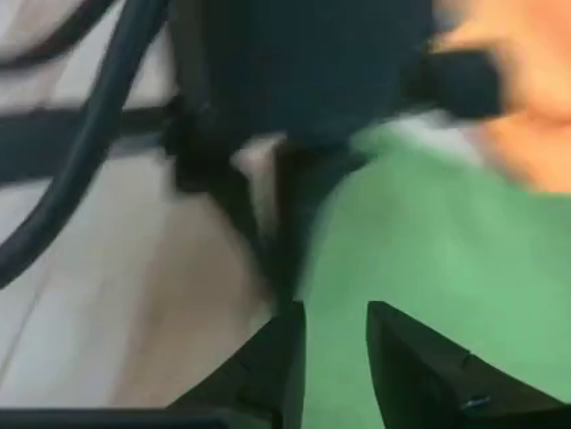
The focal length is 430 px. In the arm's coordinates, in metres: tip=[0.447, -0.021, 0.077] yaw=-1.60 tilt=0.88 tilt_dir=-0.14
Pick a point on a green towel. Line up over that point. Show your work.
Green towel: at (534, 273)
Spot straight below the gripper: (289, 385)
Offset right in the picture ~ 0.128 m
Offset up in the picture ~ 0.060 m
Picture right, in the arm's axes = (cos(yaw), sin(yaw)) = (cos(-1.60), sin(-1.60)) = (-0.029, -1.000)
Picture up, in the arm's axes = (-sin(yaw), cos(yaw)) = (1.000, -0.029)
Move = offset right * picture right + offset up * picture up = 0.128 * (-0.029, -1.000) + 0.060 * (1.000, -0.029) = (0.056, -0.130) m
Goal = tip + move = (0.447, -0.021) + (0.056, -0.130) = (0.503, -0.151) m
Length of the move = sqrt(0.056**2 + (-0.130)**2) = 0.142 m
Lined up before the move (within 0.02 m)? 0.142 >= 0.02, so no
